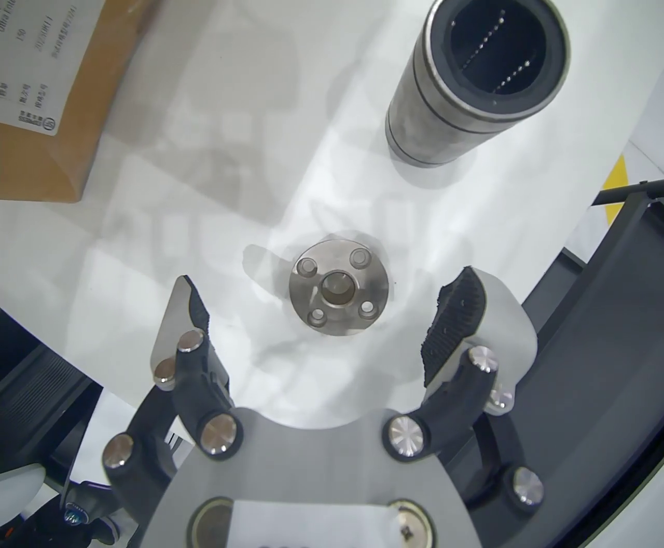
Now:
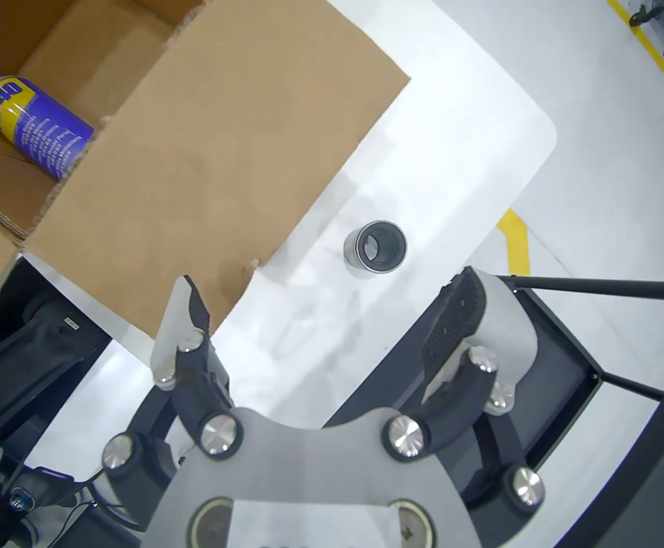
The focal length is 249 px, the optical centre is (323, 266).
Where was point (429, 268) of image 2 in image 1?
[570, 147]
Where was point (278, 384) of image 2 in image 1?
[301, 404]
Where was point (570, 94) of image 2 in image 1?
out of view
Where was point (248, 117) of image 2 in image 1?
out of view
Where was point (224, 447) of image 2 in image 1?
on the gripper
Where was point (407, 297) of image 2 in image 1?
[531, 214]
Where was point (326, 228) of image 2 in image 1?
[342, 96]
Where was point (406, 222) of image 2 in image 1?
hidden
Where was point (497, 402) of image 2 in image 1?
on the gripper
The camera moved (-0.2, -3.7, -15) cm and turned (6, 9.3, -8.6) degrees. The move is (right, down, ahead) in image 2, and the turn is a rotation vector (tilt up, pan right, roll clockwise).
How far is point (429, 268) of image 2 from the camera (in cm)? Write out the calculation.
Same point in image 1: (570, 147)
Lens distortion: too large to triangulate
Estimated depth ~ 31.2 cm
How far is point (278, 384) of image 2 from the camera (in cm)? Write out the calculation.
Same point in image 1: (301, 404)
Lens distortion: small
With the camera's turn undone = (301, 404) rotated by (-6, -9.3, 8.6) degrees = (231, 438)
Parallax in y = 438 - 384 = 54 px
Pixels from centre = 438 - 266 = 172 px
Depth = (focal length * move down - pixels from centre * move ahead) / parallax = (249 * (-3.7) - 172 * (-15)) / 54 = (-921.3 - (-2580)) / 54 = 1658.7 / 54 = 30.7 cm
